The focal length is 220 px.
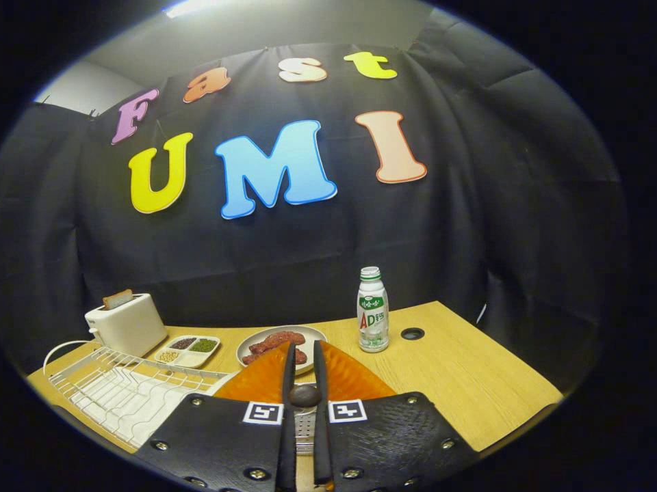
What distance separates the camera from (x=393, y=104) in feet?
1.930

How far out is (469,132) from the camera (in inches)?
21.35

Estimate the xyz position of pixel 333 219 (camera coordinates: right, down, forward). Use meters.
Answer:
(0.015, -0.084, 0.606)

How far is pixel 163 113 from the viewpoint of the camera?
0.554 m

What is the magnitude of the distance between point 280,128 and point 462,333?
0.789 metres

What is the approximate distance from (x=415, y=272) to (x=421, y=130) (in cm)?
52.4

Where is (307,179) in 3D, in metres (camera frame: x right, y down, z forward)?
(-0.055, -0.213, 0.598)

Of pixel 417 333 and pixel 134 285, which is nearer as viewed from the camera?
pixel 417 333

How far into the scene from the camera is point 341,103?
58.6cm

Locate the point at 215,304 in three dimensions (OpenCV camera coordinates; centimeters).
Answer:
(-34.0, 20.4, 60.1)

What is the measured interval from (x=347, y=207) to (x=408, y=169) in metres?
0.235

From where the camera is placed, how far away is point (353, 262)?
2.019 feet

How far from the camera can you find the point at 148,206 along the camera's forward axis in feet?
1.879

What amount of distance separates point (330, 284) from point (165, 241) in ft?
1.788

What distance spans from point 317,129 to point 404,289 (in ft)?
1.977

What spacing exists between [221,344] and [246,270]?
0.247m

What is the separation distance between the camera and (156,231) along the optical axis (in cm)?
57.7

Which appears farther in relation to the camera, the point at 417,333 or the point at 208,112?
the point at 208,112

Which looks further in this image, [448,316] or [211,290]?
[211,290]

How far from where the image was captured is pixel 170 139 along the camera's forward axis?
56.6 centimetres

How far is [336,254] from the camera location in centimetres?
61.2
